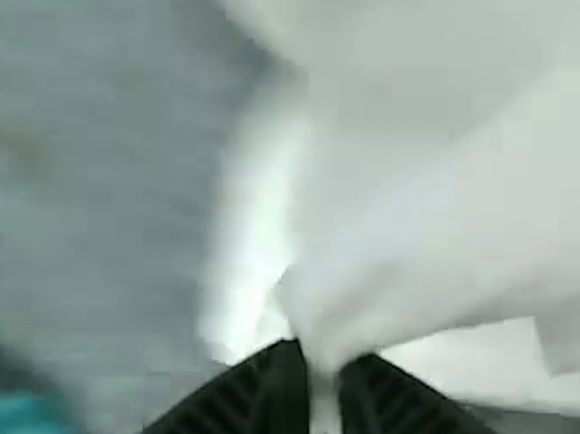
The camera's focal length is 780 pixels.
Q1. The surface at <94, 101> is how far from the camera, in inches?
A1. ~8.1in

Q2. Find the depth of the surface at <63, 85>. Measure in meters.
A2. ~0.207m

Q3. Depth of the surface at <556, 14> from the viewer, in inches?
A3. ~6.7in

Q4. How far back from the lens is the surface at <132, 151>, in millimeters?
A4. ~206mm

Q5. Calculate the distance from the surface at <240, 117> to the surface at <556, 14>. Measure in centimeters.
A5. ~7.9cm

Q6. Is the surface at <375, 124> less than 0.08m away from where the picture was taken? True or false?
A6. false

